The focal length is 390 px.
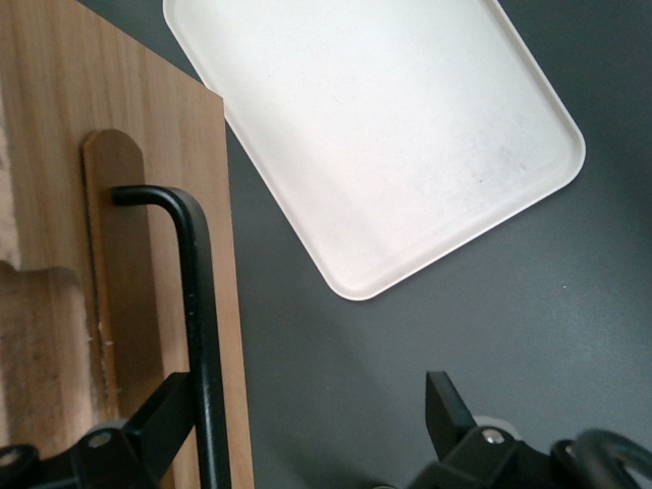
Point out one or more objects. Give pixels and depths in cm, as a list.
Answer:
- handle (199, 307): 13.6 cm

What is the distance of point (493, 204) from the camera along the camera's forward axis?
1.228ft

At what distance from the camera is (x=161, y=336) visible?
16.3cm

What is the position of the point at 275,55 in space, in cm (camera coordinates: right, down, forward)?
(-5.6, -19.4, 39.9)

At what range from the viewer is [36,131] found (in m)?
0.119

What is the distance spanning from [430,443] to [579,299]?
0.690 feet

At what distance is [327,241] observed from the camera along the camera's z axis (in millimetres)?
410

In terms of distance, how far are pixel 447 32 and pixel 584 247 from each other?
23.8 cm

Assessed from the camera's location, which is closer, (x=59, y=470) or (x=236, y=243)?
(x=59, y=470)

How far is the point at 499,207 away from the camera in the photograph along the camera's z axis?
0.374 meters

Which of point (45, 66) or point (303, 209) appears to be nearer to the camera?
point (45, 66)

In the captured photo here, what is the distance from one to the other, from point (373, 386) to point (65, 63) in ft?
1.257

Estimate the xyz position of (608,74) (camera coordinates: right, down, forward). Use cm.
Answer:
(24.6, -15.0, 34.4)

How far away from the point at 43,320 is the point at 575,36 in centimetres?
43.3

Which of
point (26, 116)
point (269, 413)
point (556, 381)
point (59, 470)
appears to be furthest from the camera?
point (269, 413)

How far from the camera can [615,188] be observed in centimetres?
35.3

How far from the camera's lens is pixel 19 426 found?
0.112 meters

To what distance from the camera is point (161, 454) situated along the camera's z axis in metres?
0.115
